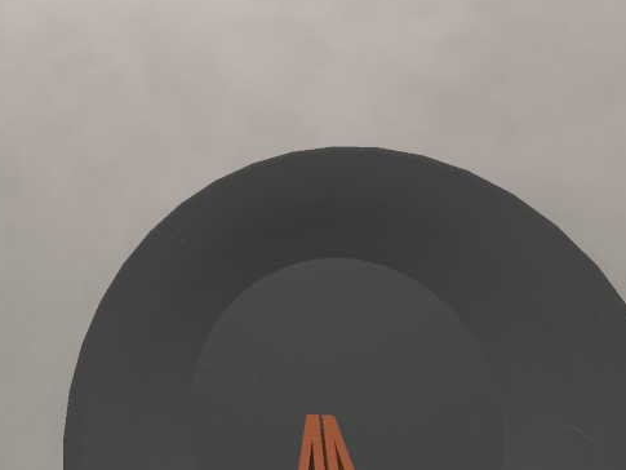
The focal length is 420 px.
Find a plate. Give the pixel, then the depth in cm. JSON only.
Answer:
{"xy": [381, 337], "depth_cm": 18.2}

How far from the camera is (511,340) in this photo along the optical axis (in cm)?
17.2

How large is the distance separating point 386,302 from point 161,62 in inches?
7.75

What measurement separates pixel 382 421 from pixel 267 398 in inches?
1.89

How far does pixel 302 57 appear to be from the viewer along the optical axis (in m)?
0.24

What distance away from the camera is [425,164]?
0.18 m

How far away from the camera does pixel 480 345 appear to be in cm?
17.7

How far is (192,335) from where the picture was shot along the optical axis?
189 mm

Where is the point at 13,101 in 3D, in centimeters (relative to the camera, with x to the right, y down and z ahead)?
(-19.8, -8.9, 25.7)

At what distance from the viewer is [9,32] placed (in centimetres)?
27.8

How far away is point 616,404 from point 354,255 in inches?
4.15

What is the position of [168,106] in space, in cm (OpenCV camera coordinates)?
(-8.6, -7.6, 23.9)

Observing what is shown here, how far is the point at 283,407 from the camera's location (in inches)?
6.99

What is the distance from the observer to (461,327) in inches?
7.08
